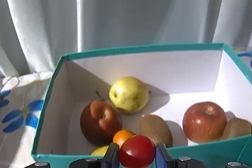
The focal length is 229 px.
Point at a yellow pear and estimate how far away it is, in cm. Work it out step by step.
Position in the image: (129, 94)
Endpoints: (111, 85), (147, 103)
Size in the image = √((147 - 111)² + (103 - 85)²) = 40 px
Physical size ≈ 6.8 cm
Depth = focal length × physical size / size in the image = 229 × 6.8 / 40 = 38.9 cm
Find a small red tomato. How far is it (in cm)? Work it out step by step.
Position in the image: (136, 152)
Endpoints: (124, 142), (150, 164)
Size in the image = √((150 - 124)² + (164 - 142)²) = 34 px
Physical size ≈ 2.1 cm
Depth = focal length × physical size / size in the image = 229 × 2.1 / 34 = 14.1 cm
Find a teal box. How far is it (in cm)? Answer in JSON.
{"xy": [223, 151], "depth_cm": 22.6}
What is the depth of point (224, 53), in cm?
37.8
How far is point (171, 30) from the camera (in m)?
0.535
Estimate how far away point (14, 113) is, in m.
0.417
